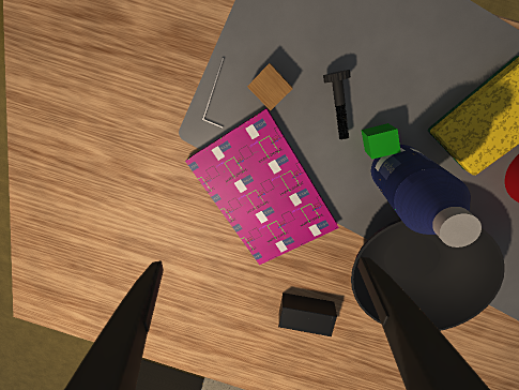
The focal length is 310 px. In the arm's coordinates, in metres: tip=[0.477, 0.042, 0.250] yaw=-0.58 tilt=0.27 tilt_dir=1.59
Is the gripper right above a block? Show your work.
Block: at (270, 87)
Where the gripper would land: (277, 137)
Offset right in the image ≈ -0.010 m
Offset up in the image ≈ 0.059 m
Image right, in the arm's axes = (cos(yaw), sin(yaw)) = (cos(-0.58), sin(-0.58)) = (0.836, -0.548)
Image up, in the arm's axes = (-sin(yaw), cos(yaw)) = (0.548, 0.836)
Move = offset right × image right + offset up × image up = -0.010 × (0.836, -0.548) + 0.059 × (0.548, 0.836) = (0.024, 0.055) m
Target = tip + move = (0.477, 0.042) + (0.024, 0.055) = (0.501, 0.097) m
Distance to move = √(0.024² + 0.055²) = 0.060 m
Lined up (within 0.02 m)? 0.060 ≥ 0.02, so no
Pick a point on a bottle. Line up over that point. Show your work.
Bottle: at (426, 196)
Where the gripper would land: (277, 137)
Offset right in the image ≈ 0.133 m
Offset up in the image ≈ -0.024 m
Image right, in the arm's axes = (cos(yaw), sin(yaw)) = (cos(-0.58), sin(-0.58)) = (0.836, -0.548)
Image up, in the arm's axes = (-sin(yaw), cos(yaw)) = (0.548, 0.836)
Move = offset right × image right + offset up × image up = 0.133 × (0.836, -0.548) + (-0.024) × (0.548, 0.836) = (0.098, -0.093) m
Target = tip + move = (0.477, 0.042) + (0.098, -0.093) = (0.575, -0.051) m
Distance to move = √(0.098² + (-0.093)²) = 0.135 m
Already lined up (within 0.02 m)? 0.135 ≥ 0.02, so no
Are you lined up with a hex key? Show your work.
Hex key: at (212, 94)
Where the gripper would land: (277, 137)
Offset right in the image ≈ -0.082 m
Offset up in the image ≈ 0.048 m
Image right, in the arm's axes = (cos(yaw), sin(yaw)) = (cos(-0.58), sin(-0.58)) = (0.836, -0.548)
Image up, in the arm's axes = (-sin(yaw), cos(yaw)) = (0.548, 0.836)
Move = offset right × image right + offset up × image up = -0.082 × (0.836, -0.548) + 0.048 × (0.548, 0.836) = (-0.042, 0.085) m
Target = tip + move = (0.477, 0.042) + (-0.042, 0.085) = (0.435, 0.127) m
Distance to move = √((-0.042)² + 0.085²) = 0.095 m
Lined up (within 0.02 m)? 0.095 ≥ 0.02, so no
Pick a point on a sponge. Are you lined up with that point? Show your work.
Sponge: at (483, 121)
Where the gripper would land: (277, 137)
Offset right in the image ≈ 0.219 m
Offset up in the image ≈ 0.025 m
Image right, in the arm's axes = (cos(yaw), sin(yaw)) = (cos(-0.58), sin(-0.58)) = (0.836, -0.548)
Image up, in the arm's axes = (-sin(yaw), cos(yaw)) = (0.548, 0.836)
Move = offset right × image right + offset up × image up = 0.219 × (0.836, -0.548) + 0.025 × (0.548, 0.836) = (0.197, -0.099) m
Target = tip + move = (0.477, 0.042) + (0.197, -0.099) = (0.674, -0.057) m
Distance to move = √(0.197² + (-0.099)²) = 0.220 m
Lined up (within 0.02 m)? 0.220 ≥ 0.02, so no
